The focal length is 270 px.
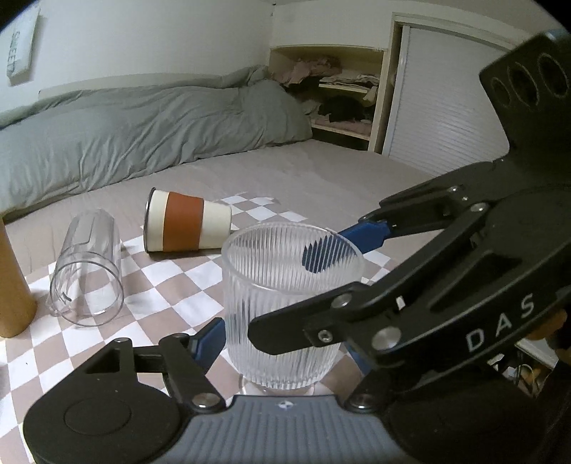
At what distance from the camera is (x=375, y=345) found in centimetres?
6.3

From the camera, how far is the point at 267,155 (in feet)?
3.508

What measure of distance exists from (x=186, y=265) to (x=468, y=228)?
286mm

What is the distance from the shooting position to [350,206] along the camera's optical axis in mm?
708

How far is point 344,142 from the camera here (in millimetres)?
1417

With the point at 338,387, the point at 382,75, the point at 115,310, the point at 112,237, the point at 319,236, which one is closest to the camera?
the point at 319,236

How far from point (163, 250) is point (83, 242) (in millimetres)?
107

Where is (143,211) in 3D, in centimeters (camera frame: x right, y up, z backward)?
(-34.0, 11.9, -56.2)

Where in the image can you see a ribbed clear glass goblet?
(286, 303)

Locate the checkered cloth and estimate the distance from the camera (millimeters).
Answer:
(171,307), 240 millimeters

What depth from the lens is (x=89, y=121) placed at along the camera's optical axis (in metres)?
0.644

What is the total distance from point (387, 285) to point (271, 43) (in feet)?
6.204

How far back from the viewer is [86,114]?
2.124 feet

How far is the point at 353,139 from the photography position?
4.518 feet

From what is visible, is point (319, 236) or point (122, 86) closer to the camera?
point (319, 236)

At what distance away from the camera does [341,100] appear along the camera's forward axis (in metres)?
1.435

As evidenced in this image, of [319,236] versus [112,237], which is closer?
[319,236]

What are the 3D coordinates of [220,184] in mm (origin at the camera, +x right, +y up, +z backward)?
(-195, 226, -748)

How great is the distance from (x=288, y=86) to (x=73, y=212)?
1394 mm
